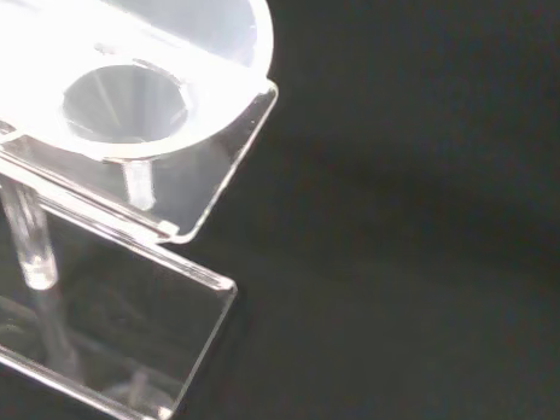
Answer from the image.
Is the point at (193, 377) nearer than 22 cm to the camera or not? No
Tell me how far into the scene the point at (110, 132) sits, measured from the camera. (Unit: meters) 0.260 m
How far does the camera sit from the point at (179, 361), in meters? 0.401 m
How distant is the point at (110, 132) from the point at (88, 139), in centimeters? 1.2 cm
